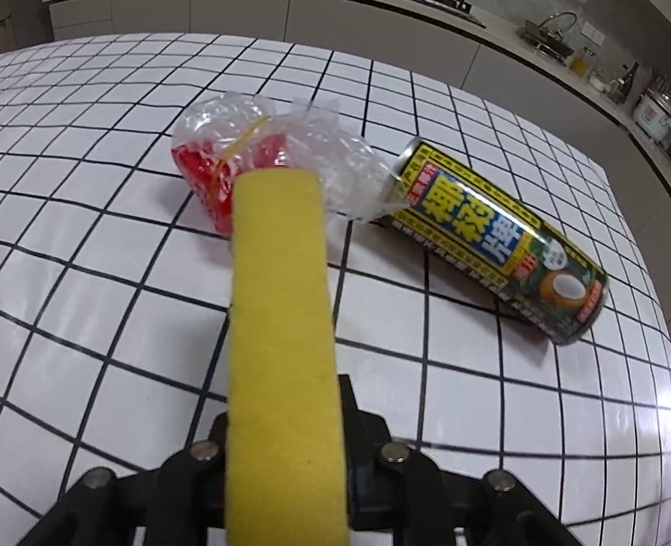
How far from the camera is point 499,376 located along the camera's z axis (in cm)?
16.1

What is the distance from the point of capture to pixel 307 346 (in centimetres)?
8.3

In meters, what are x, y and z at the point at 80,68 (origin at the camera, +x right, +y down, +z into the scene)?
(-0.267, -0.232, 0.261)

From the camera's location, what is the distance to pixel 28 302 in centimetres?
12.3

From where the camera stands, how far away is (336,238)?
0.186m

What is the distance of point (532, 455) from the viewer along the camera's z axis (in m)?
0.139

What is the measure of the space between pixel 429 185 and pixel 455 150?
141 mm

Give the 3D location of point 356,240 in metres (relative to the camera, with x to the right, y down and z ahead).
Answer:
(0.011, -0.017, 0.188)

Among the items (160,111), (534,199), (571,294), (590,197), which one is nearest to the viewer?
(571,294)

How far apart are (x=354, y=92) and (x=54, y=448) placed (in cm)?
33.6

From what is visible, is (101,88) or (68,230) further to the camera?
(101,88)

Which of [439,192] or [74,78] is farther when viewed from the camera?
[74,78]

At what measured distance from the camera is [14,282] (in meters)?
0.126

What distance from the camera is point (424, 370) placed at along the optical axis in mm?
153

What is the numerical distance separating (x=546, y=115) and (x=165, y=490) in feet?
5.858

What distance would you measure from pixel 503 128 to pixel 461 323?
0.895ft

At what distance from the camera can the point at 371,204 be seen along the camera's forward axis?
147mm

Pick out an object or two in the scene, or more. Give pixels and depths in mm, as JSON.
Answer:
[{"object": "yellow-and-black drink can", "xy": [499, 241], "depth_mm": 154}, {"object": "tiled table", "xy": [19, 247], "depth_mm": 137}, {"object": "yellow sponge", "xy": [282, 357], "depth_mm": 80}]
